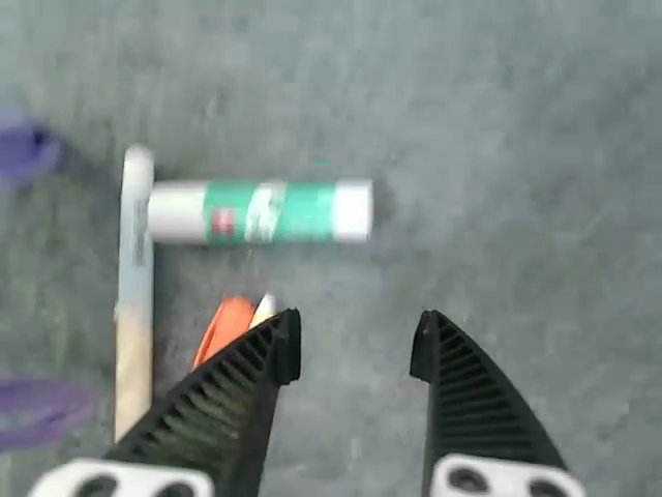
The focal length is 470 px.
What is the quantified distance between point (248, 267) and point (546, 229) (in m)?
0.116

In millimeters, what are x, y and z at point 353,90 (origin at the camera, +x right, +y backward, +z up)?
(5, -194, 66)

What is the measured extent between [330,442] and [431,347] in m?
0.082

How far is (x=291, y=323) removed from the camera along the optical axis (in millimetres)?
124

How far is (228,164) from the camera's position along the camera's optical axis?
0.193 meters

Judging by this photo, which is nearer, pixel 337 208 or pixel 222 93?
pixel 337 208

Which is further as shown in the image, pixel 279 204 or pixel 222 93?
pixel 222 93

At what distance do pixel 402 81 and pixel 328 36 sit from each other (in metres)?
0.038

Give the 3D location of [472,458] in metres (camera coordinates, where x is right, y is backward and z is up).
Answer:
(0.022, -0.079, -0.035)

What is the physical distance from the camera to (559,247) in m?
0.177

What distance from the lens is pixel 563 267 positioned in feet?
0.576

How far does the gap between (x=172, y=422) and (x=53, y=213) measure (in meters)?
0.149

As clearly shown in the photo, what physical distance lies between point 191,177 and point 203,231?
33 mm

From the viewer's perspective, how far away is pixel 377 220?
184mm

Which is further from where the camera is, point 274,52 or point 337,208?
point 274,52

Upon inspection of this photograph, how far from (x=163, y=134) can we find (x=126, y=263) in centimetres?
5.7

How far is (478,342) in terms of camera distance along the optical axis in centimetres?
17.4

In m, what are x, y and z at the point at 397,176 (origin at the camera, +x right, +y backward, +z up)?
(0.023, -0.186, 0.029)

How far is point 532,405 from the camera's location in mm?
170

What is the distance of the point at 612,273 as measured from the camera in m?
0.174

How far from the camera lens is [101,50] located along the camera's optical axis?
0.677 ft

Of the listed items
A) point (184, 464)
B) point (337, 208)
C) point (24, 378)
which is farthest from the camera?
point (24, 378)

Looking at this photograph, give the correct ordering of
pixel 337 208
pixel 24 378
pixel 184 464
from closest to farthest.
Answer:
1. pixel 184 464
2. pixel 337 208
3. pixel 24 378
